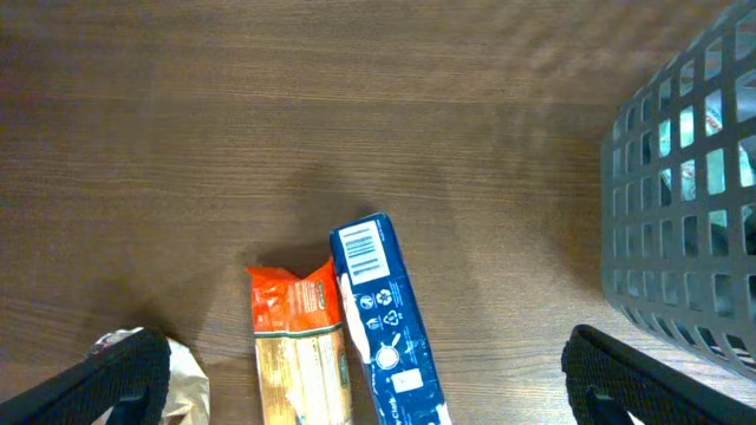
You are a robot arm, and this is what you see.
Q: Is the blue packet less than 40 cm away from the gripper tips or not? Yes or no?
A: yes
